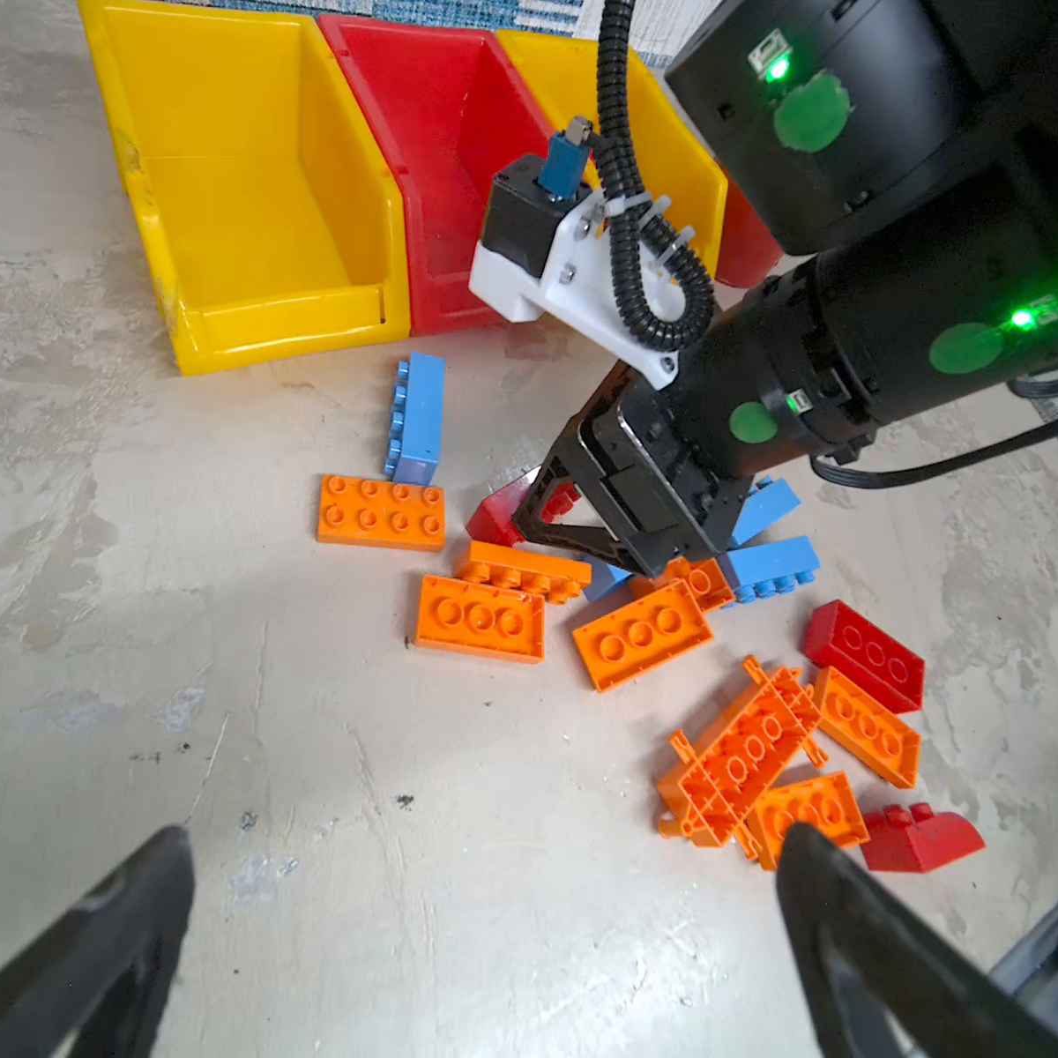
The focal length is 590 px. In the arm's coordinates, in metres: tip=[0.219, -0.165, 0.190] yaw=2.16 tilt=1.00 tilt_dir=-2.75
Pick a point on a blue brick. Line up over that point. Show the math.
Blue brick: pixel (420, 391)
Where the gripper would land: (348, 859)
Error right in the picture: about 0.012 m
Error up in the picture: about 0.203 m
Picture right, in the arm's axes = (cos(yaw), sin(yaw)) = (cos(2.16), sin(2.16)) = (-0.556, 0.831)
Picture up, in the arm's axes = (-sin(yaw), cos(yaw)) = (-0.831, -0.556)
Move = error right * picture right + error up * picture up = 0.012 * (-0.556, 0.831) + 0.203 * (-0.831, -0.556) = (-0.175, -0.103) m
Goal = tip + move = (0.219, -0.165) + (-0.175, -0.103) = (0.044, -0.268) m
Distance to move = sqrt((-0.175)^2 + (-0.103)^2) = 0.203 m
Lined up already (within 0.02 m)? 0.203 >= 0.02, so no
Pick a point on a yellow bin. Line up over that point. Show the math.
Yellow bin: pixel (261, 189)
Where the gripper would land: (348, 859)
Error right in the picture: about -0.092 m
Error up in the picture: about 0.348 m
Picture right, in the arm's axes = (cos(yaw), sin(yaw)) = (cos(2.16), sin(2.16)) = (-0.556, 0.831)
Picture up, in the arm's axes = (-sin(yaw), cos(yaw)) = (-0.831, -0.556)
Move = error right * picture right + error up * picture up = -0.092 * (-0.556, 0.831) + 0.348 * (-0.831, -0.556) = (-0.238, -0.270) m
Goal = tip + move = (0.219, -0.165) + (-0.238, -0.270) = (-0.019, -0.435) m
Distance to move = sqrt((-0.238)^2 + (-0.270)^2) = 0.360 m
Lined up already (within 0.02 m)? 0.360 >= 0.02, so no
